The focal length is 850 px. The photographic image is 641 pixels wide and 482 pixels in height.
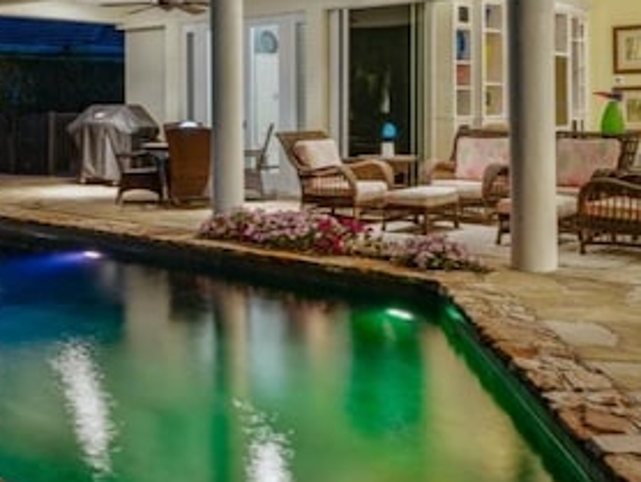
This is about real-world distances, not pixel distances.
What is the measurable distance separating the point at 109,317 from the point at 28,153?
11.5 m

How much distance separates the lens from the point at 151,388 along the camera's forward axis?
5.04 m

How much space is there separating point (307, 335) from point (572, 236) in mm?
3814

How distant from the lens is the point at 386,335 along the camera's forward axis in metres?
6.10

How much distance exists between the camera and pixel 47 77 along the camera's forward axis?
17811mm

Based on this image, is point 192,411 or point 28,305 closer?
point 192,411

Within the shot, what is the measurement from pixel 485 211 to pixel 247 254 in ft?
9.96

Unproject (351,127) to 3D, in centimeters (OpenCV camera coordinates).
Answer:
(42, -157, 1184)

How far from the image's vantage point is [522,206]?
676 centimetres

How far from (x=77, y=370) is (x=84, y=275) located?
2.81m

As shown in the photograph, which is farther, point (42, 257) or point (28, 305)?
point (42, 257)

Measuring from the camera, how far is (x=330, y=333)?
244 inches

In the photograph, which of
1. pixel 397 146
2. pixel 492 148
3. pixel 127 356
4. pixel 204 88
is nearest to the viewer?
pixel 127 356

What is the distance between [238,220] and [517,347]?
13.4ft

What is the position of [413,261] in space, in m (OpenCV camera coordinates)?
(0.72, 0.15, 7.10)

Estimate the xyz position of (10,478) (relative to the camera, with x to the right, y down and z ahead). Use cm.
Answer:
(-138, 106, 378)

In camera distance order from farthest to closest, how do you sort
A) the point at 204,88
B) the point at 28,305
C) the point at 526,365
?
the point at 204,88, the point at 28,305, the point at 526,365

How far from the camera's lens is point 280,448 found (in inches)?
166

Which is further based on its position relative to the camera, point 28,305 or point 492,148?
point 492,148

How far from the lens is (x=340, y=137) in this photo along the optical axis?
1186cm

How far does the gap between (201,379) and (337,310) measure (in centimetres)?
176

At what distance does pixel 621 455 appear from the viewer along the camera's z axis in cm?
343

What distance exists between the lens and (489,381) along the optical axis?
4992 mm
